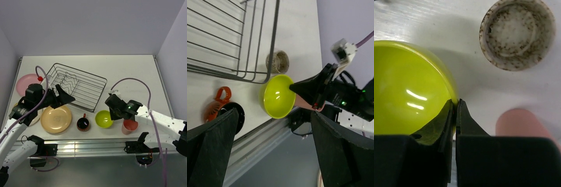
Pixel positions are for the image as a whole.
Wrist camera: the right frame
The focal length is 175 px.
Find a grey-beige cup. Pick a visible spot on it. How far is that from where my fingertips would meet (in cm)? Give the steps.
Where the fingertips would meet: at (456, 105), depth ≈ 14.9 cm
Grey-beige cup: at (517, 31), depth ≈ 19.6 cm
Forward = object depth − fingertip depth = 19.6 − 14.9 = 4.7 cm
Right of the fingertips ≈ 6.8 cm
Down from the fingertips ≈ -7.7 cm
Total distance = √(forward² + right² + down²) = √(4.7² + 6.8² + (-7.7)²) = 11.3 cm
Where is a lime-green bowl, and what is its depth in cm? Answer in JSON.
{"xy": [392, 88], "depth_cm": 18.5}
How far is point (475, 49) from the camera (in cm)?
21.5
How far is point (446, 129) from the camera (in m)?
0.087
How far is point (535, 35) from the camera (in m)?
0.194
